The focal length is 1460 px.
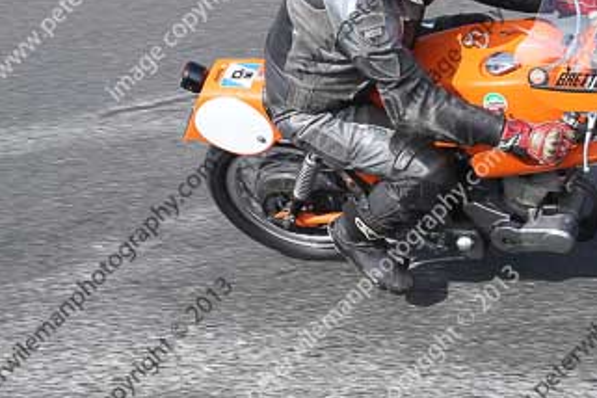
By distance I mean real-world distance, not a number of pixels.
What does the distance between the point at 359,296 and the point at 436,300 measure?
0.37 meters

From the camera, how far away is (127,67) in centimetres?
964

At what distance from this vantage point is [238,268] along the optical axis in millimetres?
7272

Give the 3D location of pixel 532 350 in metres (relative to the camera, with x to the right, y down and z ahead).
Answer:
(1.01, 0.65, 6.30)

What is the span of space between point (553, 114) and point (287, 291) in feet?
5.40

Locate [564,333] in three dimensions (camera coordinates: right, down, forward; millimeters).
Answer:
(1160, 588, 6362)

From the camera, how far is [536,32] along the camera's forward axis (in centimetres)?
627

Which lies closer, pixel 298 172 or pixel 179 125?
pixel 298 172

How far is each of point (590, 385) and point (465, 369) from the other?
1.80 feet

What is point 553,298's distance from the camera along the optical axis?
6.62m

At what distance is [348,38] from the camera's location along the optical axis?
20.2 feet

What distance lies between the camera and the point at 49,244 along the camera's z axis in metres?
7.73

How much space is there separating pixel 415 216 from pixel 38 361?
6.12ft

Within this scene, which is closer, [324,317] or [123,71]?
[324,317]

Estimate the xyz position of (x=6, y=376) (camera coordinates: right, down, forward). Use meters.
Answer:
(-1.33, 0.81, 6.75)

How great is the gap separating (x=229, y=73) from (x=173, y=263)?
3.39 feet

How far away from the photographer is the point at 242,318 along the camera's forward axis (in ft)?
22.6

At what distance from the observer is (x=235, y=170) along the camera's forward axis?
7.17 meters

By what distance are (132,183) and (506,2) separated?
2.55 meters

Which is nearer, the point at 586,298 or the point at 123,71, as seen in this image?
the point at 586,298

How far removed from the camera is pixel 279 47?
665 centimetres
